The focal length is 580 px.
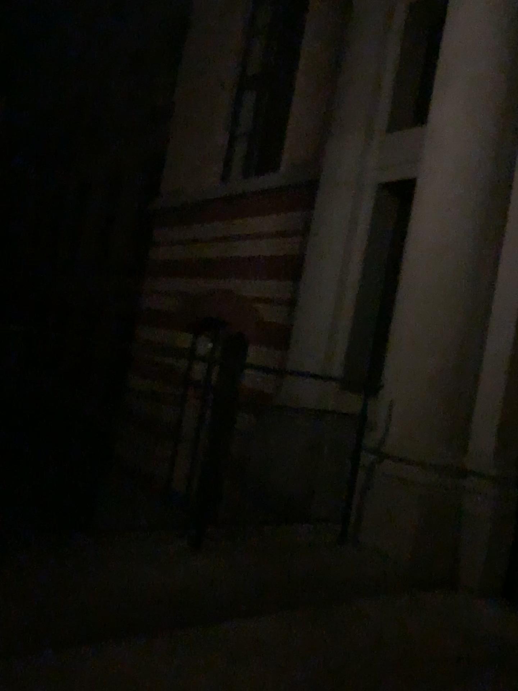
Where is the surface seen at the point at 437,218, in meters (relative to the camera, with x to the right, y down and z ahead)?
(1.18, -0.78, 3.82)

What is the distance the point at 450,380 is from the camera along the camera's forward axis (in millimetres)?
3734

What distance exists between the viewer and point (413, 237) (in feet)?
12.9

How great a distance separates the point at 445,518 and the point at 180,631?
189 cm

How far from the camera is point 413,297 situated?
3896mm

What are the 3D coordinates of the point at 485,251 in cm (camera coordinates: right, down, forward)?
(148, -56, 378)

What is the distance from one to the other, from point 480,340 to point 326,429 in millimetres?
1222

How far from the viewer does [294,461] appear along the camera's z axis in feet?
11.3

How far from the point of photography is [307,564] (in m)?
3.17

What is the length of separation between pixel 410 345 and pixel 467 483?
934 millimetres

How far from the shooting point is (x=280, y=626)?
264 centimetres

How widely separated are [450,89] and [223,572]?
333 cm

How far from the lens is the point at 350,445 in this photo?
3727 millimetres

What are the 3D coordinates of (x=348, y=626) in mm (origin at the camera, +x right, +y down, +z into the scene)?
(427, 1367, 2762)

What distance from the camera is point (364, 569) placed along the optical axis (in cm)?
329

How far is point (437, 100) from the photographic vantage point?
394cm
